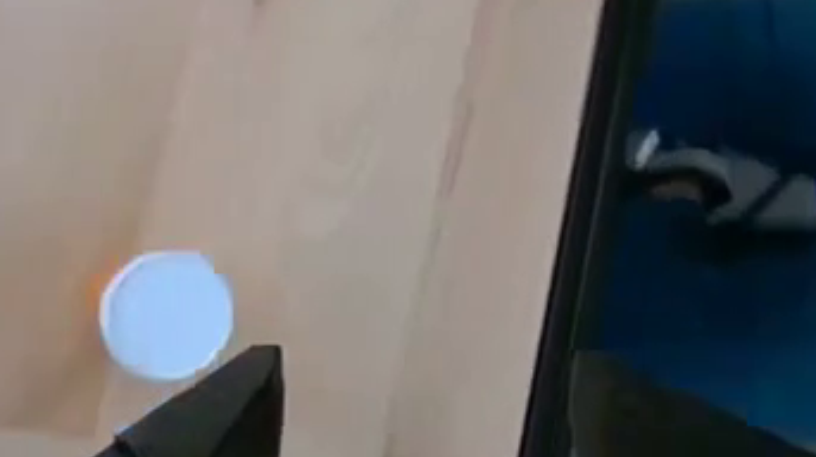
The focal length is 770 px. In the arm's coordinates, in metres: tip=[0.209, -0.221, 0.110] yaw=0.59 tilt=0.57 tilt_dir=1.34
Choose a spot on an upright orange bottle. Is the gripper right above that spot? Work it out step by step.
Upright orange bottle: at (170, 320)
Where the gripper would land: (218, 328)
Offset right in the picture ~ -0.026 m
Offset up in the picture ~ 0.006 m
Picture right, in the arm's axes = (cos(yaw), sin(yaw)) = (cos(0.59), sin(0.59)) = (0.831, 0.556)
Picture up, in the arm's axes = (-sin(yaw), cos(yaw)) = (-0.556, 0.831)
Move = offset right * picture right + offset up * picture up = -0.026 * (0.831, 0.556) + 0.006 * (-0.556, 0.831) = (-0.025, -0.009) m
Goal = tip + move = (0.209, -0.221) + (-0.025, -0.009) = (0.184, -0.230) m
Length of the move = sqrt((-0.025)**2 + (-0.009)**2) = 0.027 m
Lined up (within 0.02 m)? 0.027 >= 0.02, so no
